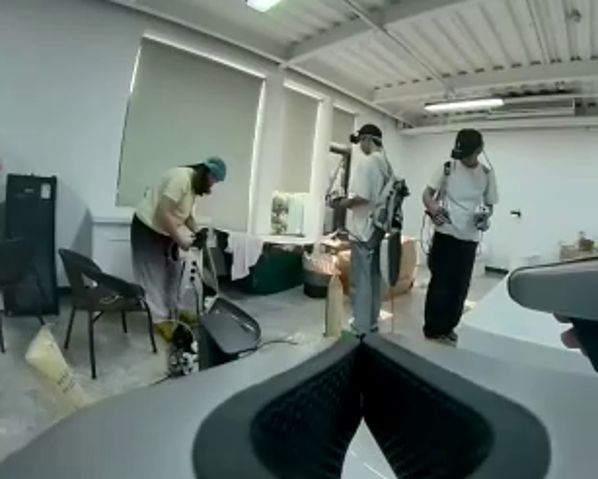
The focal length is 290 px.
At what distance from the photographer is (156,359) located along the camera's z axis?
1.814 meters

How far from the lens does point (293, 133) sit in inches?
150.65

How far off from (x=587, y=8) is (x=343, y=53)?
2.655 meters

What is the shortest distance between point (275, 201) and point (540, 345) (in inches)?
134.01

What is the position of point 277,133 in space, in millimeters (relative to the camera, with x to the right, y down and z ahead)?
(-294, -1319, 3548)

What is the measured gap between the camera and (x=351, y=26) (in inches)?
93.69

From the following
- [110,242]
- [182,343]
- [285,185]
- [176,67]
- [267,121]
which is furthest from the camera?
[285,185]

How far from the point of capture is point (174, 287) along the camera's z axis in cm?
214.8

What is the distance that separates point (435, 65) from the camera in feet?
9.701

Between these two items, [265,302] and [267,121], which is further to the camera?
[267,121]

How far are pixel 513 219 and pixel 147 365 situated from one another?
4.851 meters

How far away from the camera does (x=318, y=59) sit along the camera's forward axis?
3367 millimetres

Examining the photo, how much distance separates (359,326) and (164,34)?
10.940 ft

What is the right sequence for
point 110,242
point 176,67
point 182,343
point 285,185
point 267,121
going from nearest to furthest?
1. point 182,343
2. point 110,242
3. point 176,67
4. point 267,121
5. point 285,185

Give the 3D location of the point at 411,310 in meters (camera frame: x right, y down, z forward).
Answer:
(1.124, 0.751, 2.842)

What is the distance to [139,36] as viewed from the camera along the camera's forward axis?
7.728ft

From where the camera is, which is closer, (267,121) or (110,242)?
(110,242)

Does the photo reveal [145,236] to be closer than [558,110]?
Yes

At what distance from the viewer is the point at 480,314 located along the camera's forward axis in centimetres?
131.6

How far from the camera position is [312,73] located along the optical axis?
342.0 cm

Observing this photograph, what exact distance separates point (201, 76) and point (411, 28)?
2.296 metres

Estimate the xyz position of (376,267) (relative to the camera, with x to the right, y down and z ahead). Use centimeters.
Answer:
(60.8, 23.3, 227.5)

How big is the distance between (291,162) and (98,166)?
2288 mm
